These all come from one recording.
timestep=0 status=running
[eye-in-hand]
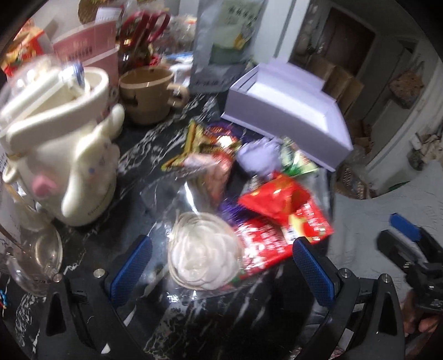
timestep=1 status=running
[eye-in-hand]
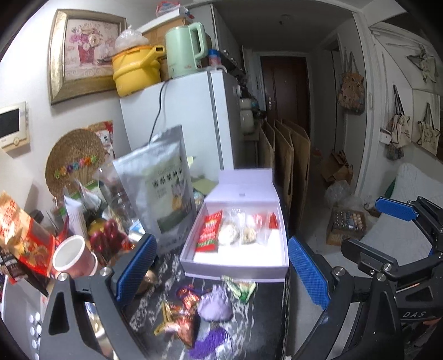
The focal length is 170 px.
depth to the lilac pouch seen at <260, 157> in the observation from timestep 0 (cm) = 20
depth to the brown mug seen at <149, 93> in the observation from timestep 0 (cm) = 19
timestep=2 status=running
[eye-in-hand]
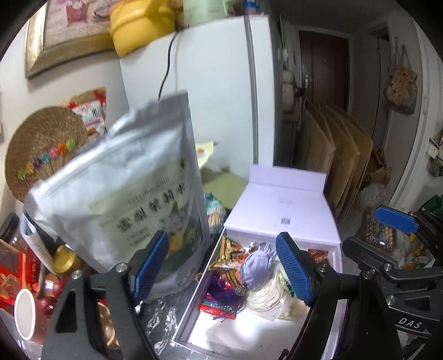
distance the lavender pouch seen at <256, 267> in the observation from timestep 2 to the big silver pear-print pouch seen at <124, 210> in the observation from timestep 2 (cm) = 18
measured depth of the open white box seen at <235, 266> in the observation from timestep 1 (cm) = 30
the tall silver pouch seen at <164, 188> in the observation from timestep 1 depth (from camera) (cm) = 37
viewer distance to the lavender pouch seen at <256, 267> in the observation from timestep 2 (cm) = 22
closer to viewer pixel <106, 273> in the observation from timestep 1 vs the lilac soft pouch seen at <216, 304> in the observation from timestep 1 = pixel <106, 273> in the observation from timestep 1
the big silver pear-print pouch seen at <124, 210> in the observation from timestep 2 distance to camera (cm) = 15
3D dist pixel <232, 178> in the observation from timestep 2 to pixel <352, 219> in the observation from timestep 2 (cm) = 133
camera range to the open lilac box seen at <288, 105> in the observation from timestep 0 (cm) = 34
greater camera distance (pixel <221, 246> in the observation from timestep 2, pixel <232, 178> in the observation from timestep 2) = pixel <232, 178> in the observation from timestep 2
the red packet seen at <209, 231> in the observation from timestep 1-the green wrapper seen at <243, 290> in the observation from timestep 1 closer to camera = green wrapper
